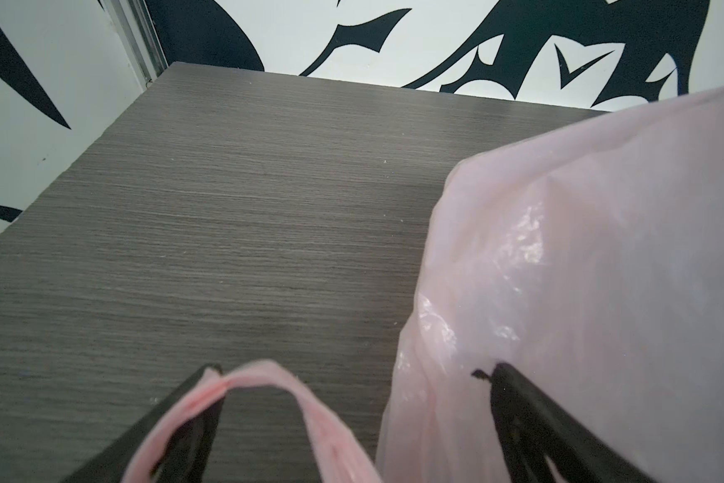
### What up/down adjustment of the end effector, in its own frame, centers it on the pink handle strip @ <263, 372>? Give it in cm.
4.5 centimeters down

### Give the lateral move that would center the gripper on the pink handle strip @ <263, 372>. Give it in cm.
4.5 centimeters left

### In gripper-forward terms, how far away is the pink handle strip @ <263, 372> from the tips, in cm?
3.7 centimeters

